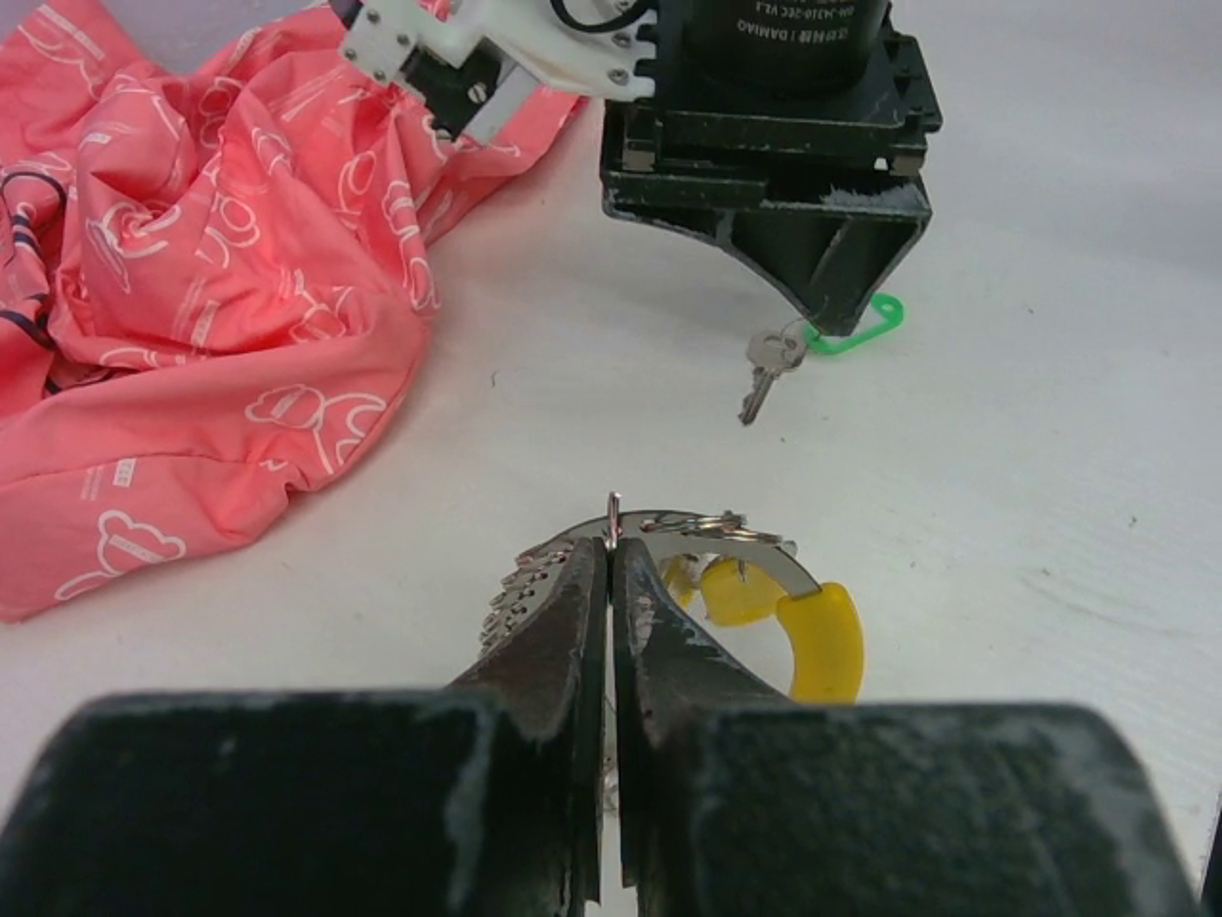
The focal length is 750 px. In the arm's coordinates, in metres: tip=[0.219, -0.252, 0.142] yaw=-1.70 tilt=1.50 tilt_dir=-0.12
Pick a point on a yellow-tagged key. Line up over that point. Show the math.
Yellow-tagged key: pixel (821, 621)
Spot straight below the gripper: (680, 729)
Gap right in the picture ≈ 0.042 m
Gap up in the picture ≈ -0.004 m
Picture right, in the arm's axes = (cos(yaw), sin(yaw)) = (cos(-1.70), sin(-1.70)) = (-0.129, -0.992)
Picture up, in the arm's axes = (-sin(yaw), cos(yaw)) = (0.992, -0.129)
Move = gap right × picture right + gap up × picture up = 0.042 × (-0.129, -0.992) + (-0.004) × (0.992, -0.129) = (-0.009, -0.041) m
Goal = tip + move = (0.219, -0.252) + (-0.009, -0.041) = (0.210, -0.293) m
Length of the move = √((-0.009)² + (-0.041)²) = 0.042 m
Lined up already (within 0.02 m)? 0.042 ≥ 0.02, so no
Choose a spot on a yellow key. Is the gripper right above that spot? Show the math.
Yellow key: pixel (739, 597)
Spot straight below the gripper: (680, 729)
Gap right in the picture ≈ 0.024 m
Gap up in the picture ≈ 0.001 m
Picture right, in the arm's axes = (cos(yaw), sin(yaw)) = (cos(-1.70), sin(-1.70)) = (-0.129, -0.992)
Picture up, in the arm's axes = (-sin(yaw), cos(yaw)) = (0.992, -0.129)
Move = gap right × picture right + gap up × picture up = 0.024 × (-0.129, -0.992) + 0.001 × (0.992, -0.129) = (-0.002, -0.024) m
Goal = tip + move = (0.219, -0.252) + (-0.002, -0.024) = (0.217, -0.276) m
Length of the move = √((-0.002)² + (-0.024)²) = 0.024 m
Lined up (within 0.02 m)? 0.024 ≥ 0.02, so no
